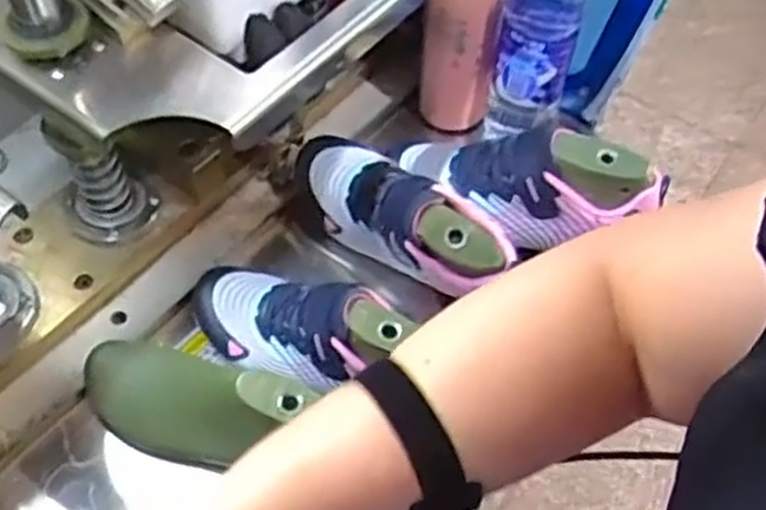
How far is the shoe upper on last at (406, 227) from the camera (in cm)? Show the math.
Edges: (301, 149), (515, 264)
True span ≈ 19.6 cm
Span in the image = √((515 − 301)² + (264 − 149)²) = 243 px
Focal length ≈ 810 px
Distance = focal length × true span ÷ span in the image = 810 × 19.6 ÷ 243 = 65.3 cm
